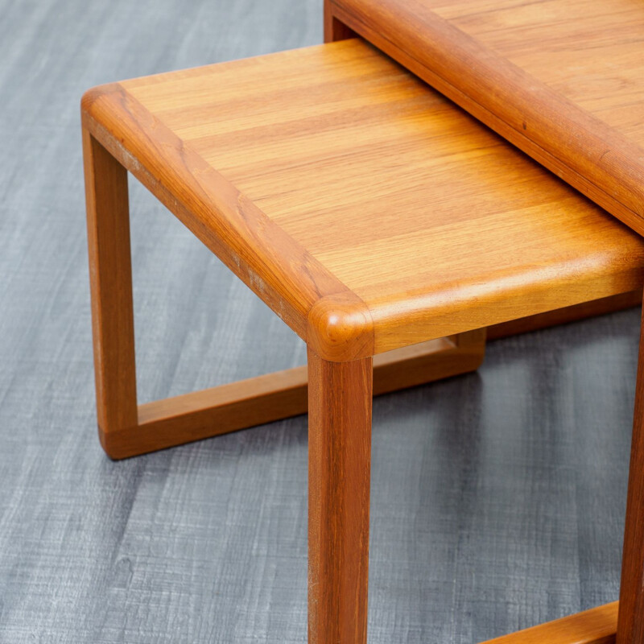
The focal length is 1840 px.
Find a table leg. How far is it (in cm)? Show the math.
Position in the image: (109, 287)
Endpoints: (85, 130), (119, 427)
Apparent span = √((119 - 85)² + (427 - 130)²) = 299 px
True span ≈ 30.0 cm
Distance from the camera = focal length · true span / apparent span = 1840 · 30.0 / 299 = 184.6 cm
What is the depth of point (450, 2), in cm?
184.1
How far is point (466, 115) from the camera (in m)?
1.712
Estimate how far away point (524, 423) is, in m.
2.004
